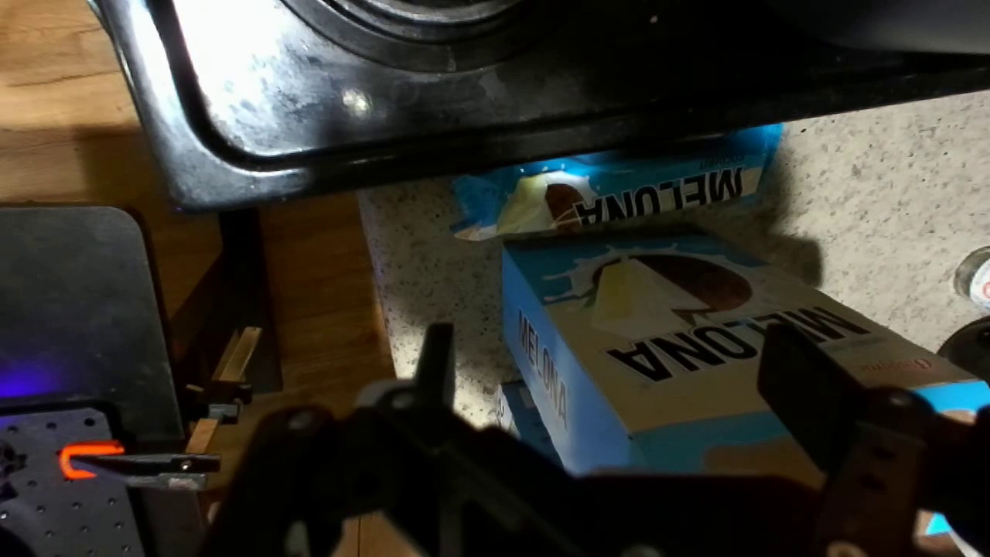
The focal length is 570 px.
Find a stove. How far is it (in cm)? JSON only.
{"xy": [307, 97], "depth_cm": 27.2}
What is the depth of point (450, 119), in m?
0.29
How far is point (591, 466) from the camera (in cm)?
22.4
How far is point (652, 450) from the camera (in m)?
0.17
